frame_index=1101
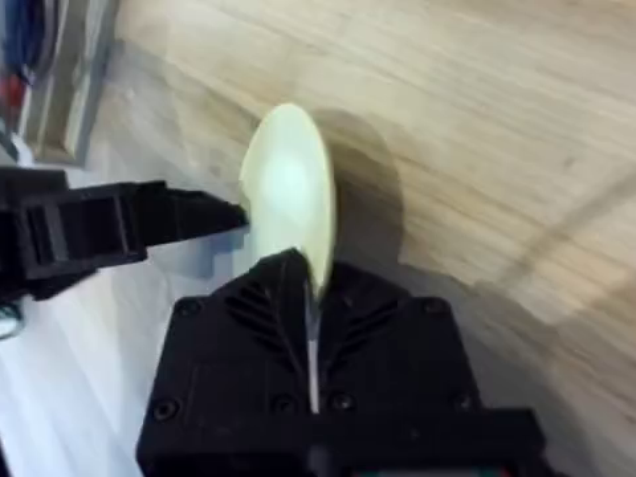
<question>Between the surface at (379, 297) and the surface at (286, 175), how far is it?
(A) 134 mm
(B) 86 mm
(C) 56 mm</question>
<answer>B</answer>
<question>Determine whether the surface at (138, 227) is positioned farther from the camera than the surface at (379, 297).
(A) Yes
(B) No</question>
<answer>A</answer>
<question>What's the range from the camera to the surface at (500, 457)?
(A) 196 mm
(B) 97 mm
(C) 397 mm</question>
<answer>B</answer>
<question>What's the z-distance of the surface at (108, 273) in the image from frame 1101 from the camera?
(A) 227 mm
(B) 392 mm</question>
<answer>B</answer>
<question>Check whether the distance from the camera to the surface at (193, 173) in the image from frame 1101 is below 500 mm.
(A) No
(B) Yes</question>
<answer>B</answer>
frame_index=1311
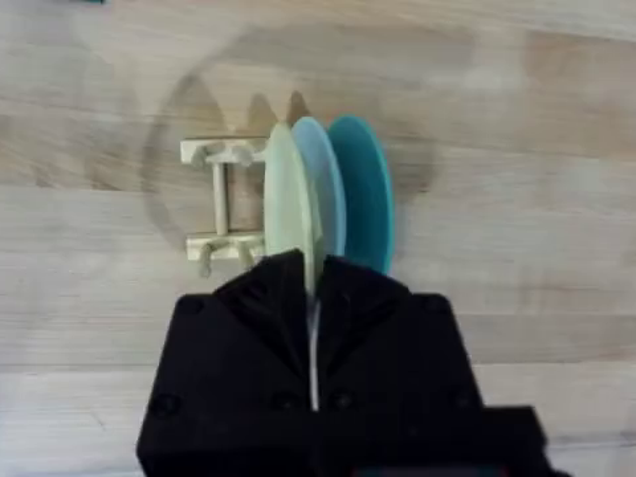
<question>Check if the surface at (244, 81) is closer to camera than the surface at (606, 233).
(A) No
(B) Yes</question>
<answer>B</answer>
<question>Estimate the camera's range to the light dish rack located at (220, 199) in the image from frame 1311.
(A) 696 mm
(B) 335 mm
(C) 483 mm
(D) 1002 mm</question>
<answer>B</answer>
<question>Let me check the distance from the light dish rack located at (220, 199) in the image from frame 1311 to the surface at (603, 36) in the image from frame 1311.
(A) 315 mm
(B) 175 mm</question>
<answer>A</answer>
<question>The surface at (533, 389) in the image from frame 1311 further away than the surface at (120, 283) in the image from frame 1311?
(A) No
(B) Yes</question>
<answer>B</answer>
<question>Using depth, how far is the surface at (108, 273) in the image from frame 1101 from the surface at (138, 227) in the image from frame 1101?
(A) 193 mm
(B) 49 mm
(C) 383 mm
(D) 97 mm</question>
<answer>A</answer>
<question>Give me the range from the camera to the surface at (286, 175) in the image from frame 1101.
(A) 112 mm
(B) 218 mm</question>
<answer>B</answer>
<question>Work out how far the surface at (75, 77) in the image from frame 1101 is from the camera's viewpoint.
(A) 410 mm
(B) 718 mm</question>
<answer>A</answer>
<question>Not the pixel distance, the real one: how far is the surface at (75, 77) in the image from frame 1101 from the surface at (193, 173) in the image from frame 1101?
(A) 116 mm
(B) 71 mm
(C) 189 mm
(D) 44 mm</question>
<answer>C</answer>
